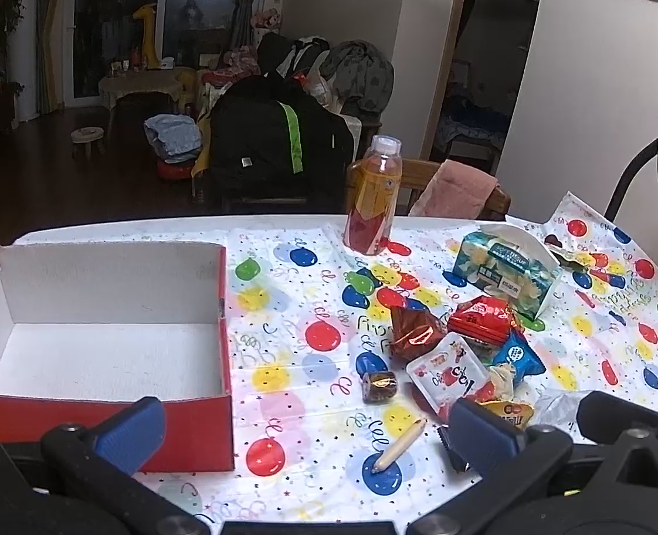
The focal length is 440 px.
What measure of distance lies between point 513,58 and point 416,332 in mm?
3671

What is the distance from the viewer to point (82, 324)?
1.512 feet

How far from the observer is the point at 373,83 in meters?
2.11

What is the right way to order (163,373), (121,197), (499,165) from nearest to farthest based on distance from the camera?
(163,373) < (499,165) < (121,197)

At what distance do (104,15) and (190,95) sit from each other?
1.68 metres

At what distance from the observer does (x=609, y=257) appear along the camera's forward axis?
2.561 ft

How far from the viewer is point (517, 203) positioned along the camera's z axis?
134.1cm

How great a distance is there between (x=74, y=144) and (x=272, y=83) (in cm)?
176.3

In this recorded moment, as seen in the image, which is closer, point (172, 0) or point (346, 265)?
point (346, 265)

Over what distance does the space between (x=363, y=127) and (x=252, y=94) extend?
1.967 feet

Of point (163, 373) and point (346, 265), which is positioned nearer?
point (163, 373)

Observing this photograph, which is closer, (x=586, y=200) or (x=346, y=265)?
(x=346, y=265)

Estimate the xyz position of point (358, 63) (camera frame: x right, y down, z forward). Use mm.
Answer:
(161, -1066, 2107)

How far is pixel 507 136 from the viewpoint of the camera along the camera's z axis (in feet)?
4.46

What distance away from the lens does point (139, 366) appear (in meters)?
0.43

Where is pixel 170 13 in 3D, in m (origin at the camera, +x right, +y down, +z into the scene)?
(-1.665, -2.787, 3.940)

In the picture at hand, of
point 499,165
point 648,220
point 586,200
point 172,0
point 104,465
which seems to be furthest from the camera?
point 172,0

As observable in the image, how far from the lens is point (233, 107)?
1930 mm

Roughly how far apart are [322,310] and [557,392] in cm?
32.6

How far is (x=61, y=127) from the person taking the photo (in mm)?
3403

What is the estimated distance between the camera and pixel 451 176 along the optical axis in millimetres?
1088

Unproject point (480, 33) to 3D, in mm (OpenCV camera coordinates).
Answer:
(1444, -2231, 3557)

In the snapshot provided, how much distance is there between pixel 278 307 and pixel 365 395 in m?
0.17
